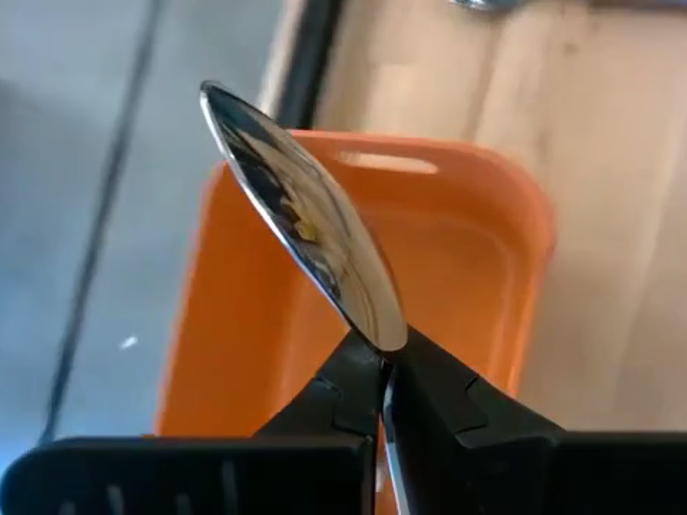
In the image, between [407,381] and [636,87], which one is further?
[636,87]

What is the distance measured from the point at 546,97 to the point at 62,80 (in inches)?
84.61

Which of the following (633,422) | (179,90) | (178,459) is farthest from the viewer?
(179,90)

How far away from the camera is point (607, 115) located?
212mm

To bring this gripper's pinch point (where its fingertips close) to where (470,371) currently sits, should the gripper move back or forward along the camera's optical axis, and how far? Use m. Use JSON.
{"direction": "back", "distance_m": 0.033}

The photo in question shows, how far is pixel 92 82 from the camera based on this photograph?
177.7 centimetres

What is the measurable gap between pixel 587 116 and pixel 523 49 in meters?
0.05

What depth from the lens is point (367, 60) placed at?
0.27 m

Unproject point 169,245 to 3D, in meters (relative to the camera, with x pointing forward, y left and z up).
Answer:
(1.521, 0.573, 0.040)

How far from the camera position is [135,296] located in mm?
1552

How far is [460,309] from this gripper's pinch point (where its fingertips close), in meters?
0.13

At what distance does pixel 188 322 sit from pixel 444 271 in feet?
0.41

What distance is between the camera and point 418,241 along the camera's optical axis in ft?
0.79

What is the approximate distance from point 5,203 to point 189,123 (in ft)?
3.32

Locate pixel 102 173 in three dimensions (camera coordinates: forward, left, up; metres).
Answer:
(1.695, 0.888, 0.308)

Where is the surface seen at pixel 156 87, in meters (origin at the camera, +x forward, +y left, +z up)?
(1.629, 0.659, 0.598)

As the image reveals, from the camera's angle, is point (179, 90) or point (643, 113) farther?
point (179, 90)

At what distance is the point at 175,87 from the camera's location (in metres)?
1.59

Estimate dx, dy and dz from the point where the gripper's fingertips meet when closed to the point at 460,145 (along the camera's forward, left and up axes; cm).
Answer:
(5.0, -3.0, 5.8)

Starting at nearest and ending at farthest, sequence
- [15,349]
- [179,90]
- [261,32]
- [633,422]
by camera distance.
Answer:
[633,422] → [261,32] → [179,90] → [15,349]

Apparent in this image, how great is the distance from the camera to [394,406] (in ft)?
0.29

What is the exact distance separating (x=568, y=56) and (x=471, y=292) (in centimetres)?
12.2

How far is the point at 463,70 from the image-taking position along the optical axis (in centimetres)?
24.4

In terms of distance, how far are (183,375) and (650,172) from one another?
0.23 m

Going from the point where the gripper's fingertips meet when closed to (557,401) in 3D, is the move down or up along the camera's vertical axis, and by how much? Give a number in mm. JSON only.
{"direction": "down", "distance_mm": 45}

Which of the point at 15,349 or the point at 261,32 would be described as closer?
the point at 261,32

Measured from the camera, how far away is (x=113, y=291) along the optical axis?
63.01 inches
